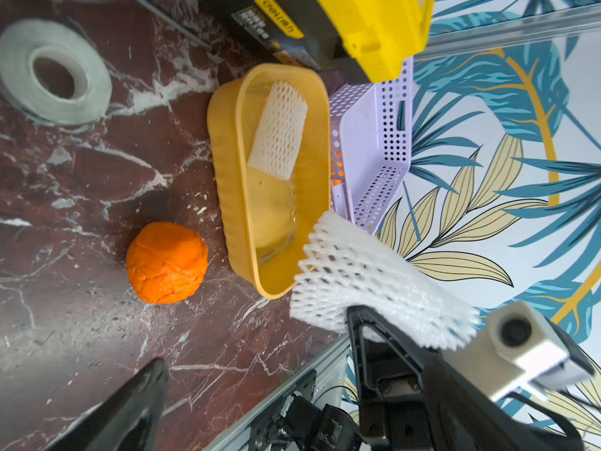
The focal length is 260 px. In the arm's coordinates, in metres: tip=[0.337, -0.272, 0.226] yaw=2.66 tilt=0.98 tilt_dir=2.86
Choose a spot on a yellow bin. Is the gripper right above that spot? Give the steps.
Yellow bin: pixel (238, 101)
Spot straight below the gripper: (83, 243)
Error right in the picture ~ 0.110 m
Error up in the picture ~ 0.103 m
Picture right, in the arm's axes = (cos(yaw), sin(yaw)) = (cos(2.66), sin(2.66)) = (-0.886, 0.463)
Picture up, in the arm's axes = (-sin(yaw), cos(yaw)) = (-0.463, -0.886)
Move = error right * picture right + error up * picture up = 0.110 * (-0.886, 0.463) + 0.103 * (-0.463, -0.886) = (-0.145, -0.040) m
New position = tip + move = (0.337, -0.272) + (-0.145, -0.040) = (0.192, -0.312) m
Distance to move = sqrt((-0.145)**2 + (-0.040)**2) = 0.150 m
Lined up (within 0.02 m)? 0.150 >= 0.02, so no
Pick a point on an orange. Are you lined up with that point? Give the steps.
Orange: pixel (166, 253)
Spot straight below the gripper: (83, 243)
Error right in the picture ~ 0.037 m
Error up in the picture ~ -0.009 m
Picture right, in the arm's axes = (cos(yaw), sin(yaw)) = (cos(2.66), sin(2.66)) = (-0.886, 0.463)
Picture up, in the arm's axes = (-sin(yaw), cos(yaw)) = (-0.463, -0.886)
Move = error right * picture right + error up * picture up = 0.037 * (-0.886, 0.463) + (-0.009) * (-0.463, -0.886) = (-0.029, 0.025) m
New position = tip + move = (0.337, -0.272) + (-0.029, 0.025) = (0.308, -0.247) m
Distance to move = sqrt((-0.029)**2 + 0.025**2) = 0.038 m
Lined up (within 0.02 m)? 0.038 >= 0.02, so no
